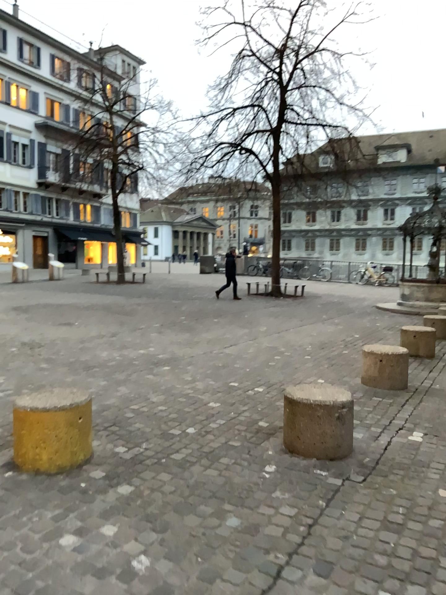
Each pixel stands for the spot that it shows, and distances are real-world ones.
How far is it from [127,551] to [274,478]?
107cm

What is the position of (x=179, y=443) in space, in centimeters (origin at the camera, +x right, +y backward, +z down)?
(-31, -359, 110)

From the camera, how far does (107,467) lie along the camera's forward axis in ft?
10.4

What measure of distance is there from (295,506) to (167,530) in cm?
72

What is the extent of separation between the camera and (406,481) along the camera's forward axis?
307 centimetres

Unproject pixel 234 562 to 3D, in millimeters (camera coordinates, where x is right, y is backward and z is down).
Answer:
(57, -2234, 1222)

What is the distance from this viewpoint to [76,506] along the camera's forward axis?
2.69 metres

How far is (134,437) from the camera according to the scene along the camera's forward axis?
3.70 metres

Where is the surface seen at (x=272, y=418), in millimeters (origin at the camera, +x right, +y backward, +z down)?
(419, -4180, 1073)

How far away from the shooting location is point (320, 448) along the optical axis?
11.0 feet

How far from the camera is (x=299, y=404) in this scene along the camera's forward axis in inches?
134

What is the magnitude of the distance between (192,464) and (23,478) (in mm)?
1041

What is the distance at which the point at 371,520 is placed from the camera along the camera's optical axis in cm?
259

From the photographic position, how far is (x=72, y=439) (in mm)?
3102

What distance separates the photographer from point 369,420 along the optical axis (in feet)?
13.9
